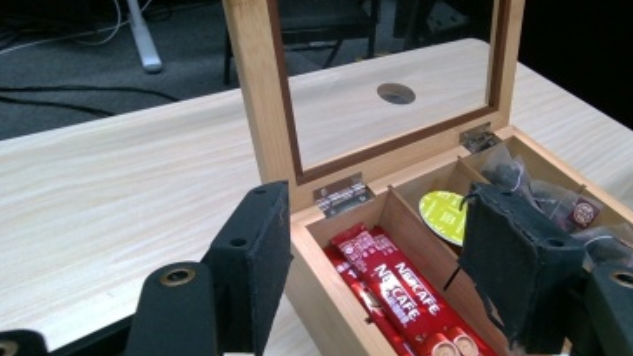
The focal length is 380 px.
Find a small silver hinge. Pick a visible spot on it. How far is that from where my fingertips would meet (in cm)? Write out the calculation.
Where the fingertips would meet: at (379, 218), depth ≈ 11.4 cm
Small silver hinge: at (346, 193), depth ≈ 24.9 cm
Forward = object depth - fingertip depth = 24.9 - 11.4 = 13.5 cm
Right of the fingertips ≈ -1.0 cm
Down from the fingertips ≈ -0.7 cm
Distance = √(forward² + right² + down²) = √(13.5² + (-1.0)² + (-0.7)²) = 13.6 cm
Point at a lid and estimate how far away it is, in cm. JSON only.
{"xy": [369, 115], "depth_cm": 25.2}
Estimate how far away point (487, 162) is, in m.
0.30
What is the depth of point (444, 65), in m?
0.28
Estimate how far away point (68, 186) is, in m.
0.32
